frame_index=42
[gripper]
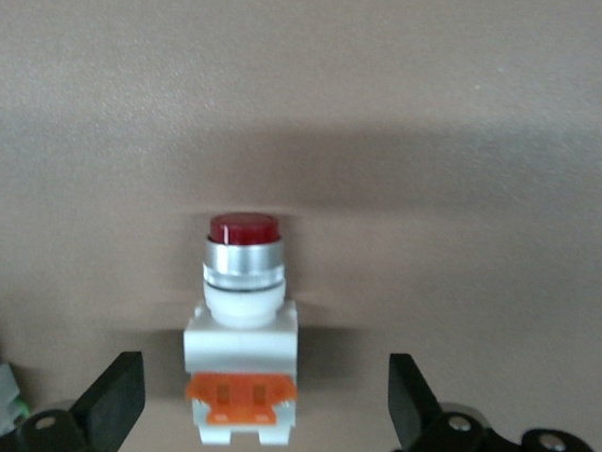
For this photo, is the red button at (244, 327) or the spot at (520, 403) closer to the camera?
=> The red button at (244, 327).
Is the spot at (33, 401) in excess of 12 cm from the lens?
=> Yes.
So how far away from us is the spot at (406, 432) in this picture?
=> 12.8 cm.
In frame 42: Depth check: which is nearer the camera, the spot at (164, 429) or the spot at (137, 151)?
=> The spot at (137, 151).
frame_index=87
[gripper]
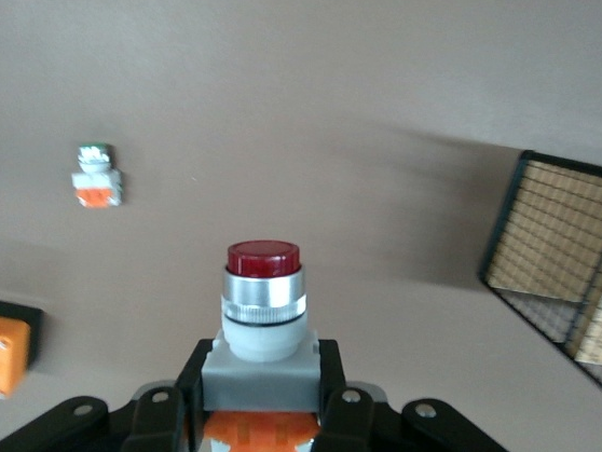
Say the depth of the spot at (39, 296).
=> 48.2 cm.
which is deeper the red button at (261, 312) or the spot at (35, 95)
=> The spot at (35, 95).
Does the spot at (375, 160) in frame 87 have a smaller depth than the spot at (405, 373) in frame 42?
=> No.
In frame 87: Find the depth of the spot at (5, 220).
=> 45.3 cm.
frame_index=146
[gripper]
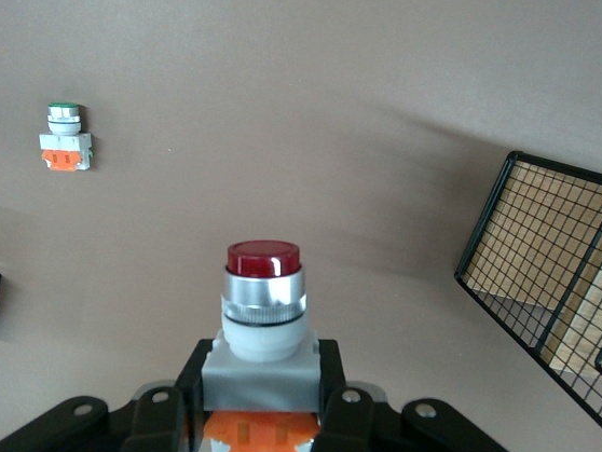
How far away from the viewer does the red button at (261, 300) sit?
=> 12.6 cm.
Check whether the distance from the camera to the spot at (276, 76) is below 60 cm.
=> Yes.
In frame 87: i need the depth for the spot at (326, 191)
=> 46.1 cm.
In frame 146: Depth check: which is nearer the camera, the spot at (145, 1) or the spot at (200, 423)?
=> The spot at (200, 423).
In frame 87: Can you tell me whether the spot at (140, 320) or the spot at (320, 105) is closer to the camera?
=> The spot at (320, 105).
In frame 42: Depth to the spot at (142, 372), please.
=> 15.2 cm.
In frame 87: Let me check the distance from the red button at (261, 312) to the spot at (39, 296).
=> 46.5 cm.
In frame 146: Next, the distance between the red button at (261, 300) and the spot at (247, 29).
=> 33.8 cm.
